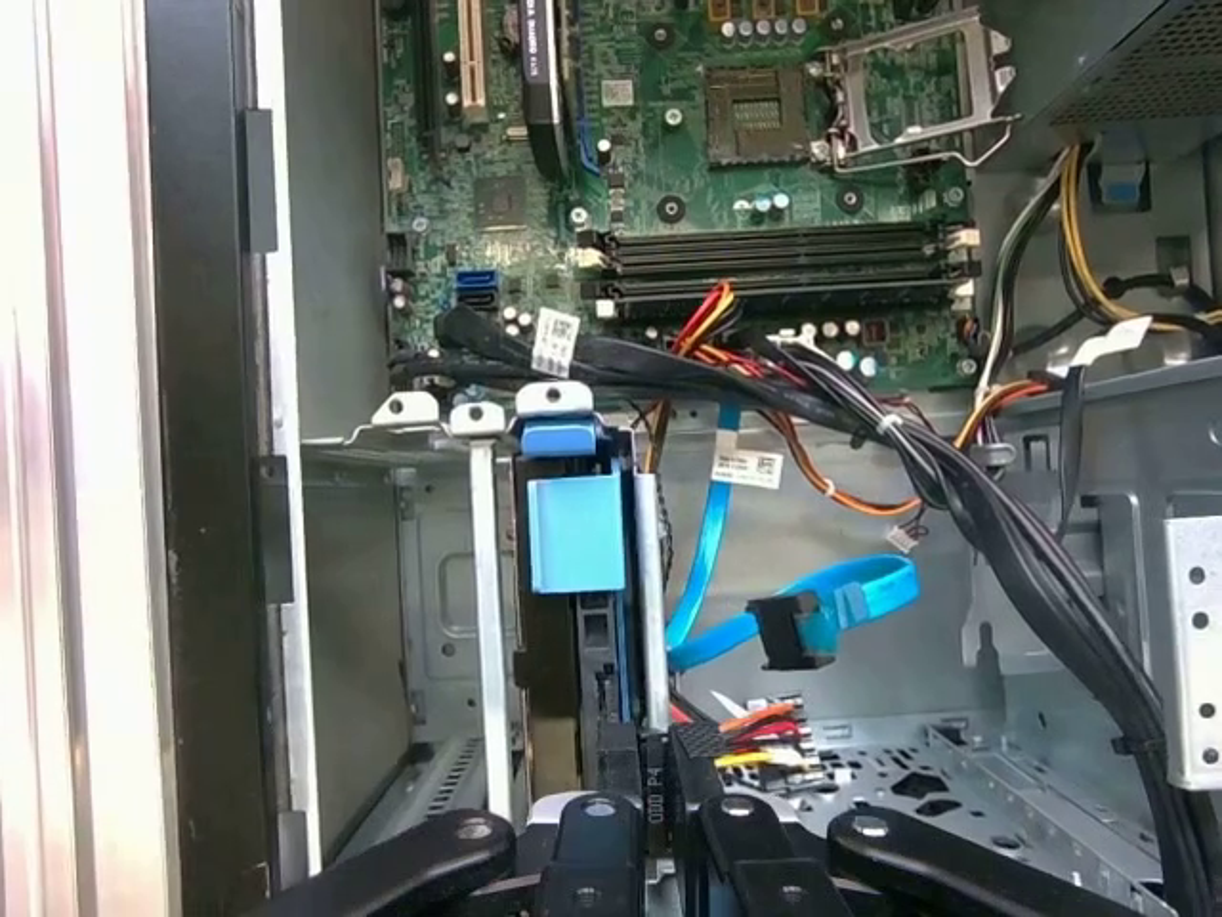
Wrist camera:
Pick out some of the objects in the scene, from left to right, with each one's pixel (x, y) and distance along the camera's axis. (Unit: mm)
black RAM slot: [625, 289], 308 mm
green motherboard: [694, 119], 317 mm
black RAM slot: [713, 264], 305 mm
black RAM slot: [778, 298], 291 mm
metal CPU socket bracket: [852, 146], 312 mm
black RAM slot: [873, 234], 309 mm
black RAM slot: [915, 247], 307 mm
black cable bundle: [1028, 560], 212 mm

